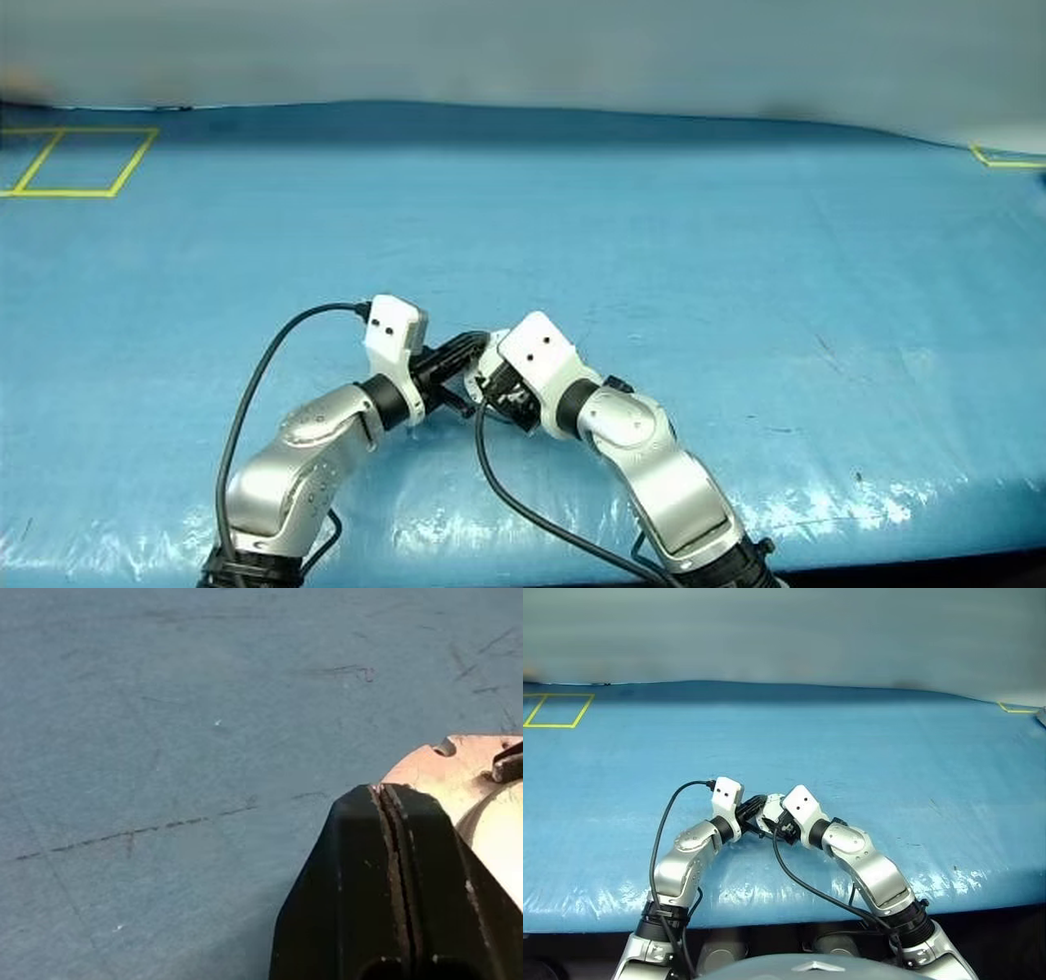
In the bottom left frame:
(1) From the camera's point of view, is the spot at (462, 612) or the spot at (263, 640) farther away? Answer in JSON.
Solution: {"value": "spot at (462, 612)"}
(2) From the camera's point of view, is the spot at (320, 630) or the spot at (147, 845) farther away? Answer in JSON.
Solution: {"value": "spot at (320, 630)"}
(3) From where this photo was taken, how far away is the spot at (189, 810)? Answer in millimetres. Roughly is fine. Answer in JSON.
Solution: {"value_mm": 155}
